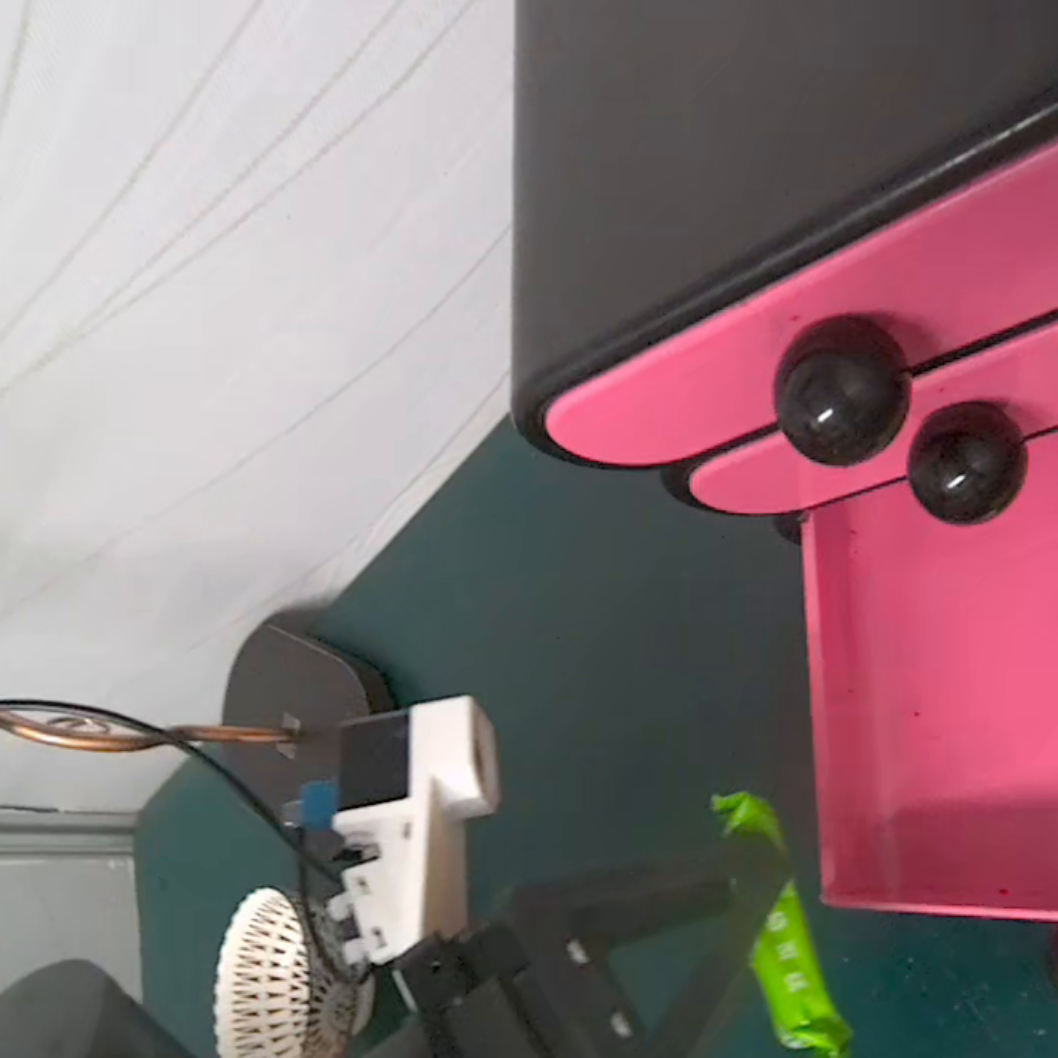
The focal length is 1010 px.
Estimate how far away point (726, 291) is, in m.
0.219
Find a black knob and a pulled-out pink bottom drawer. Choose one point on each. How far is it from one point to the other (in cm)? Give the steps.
Black knob: pixel (840, 385), depth ≈ 22.4 cm
Pulled-out pink bottom drawer: pixel (989, 796), depth ≈ 33.8 cm
Gap across the image ≈ 12.8 cm
Depth gap = 33.8 - 22.4 = 11.4 cm
Straight-line distance = √(gap across the image² + depth gap²) = √(12.8² + 11.4²) = 17.1 cm
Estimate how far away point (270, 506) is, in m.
0.631
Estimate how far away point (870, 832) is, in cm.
36.0
